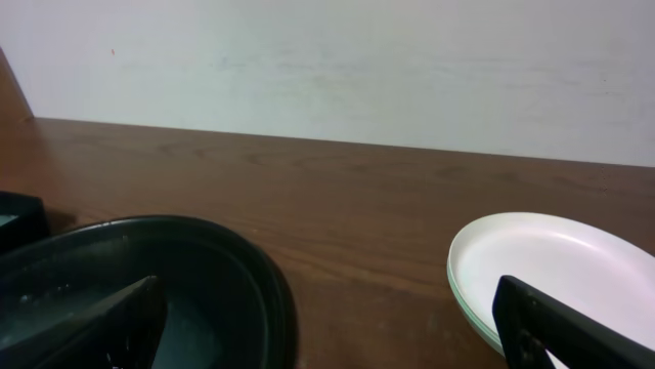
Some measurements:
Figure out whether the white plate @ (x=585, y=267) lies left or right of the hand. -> right
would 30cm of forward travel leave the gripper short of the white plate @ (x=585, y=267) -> no
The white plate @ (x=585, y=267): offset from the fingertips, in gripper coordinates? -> 24.6cm to the right, 13.0cm down and 18.0cm forward
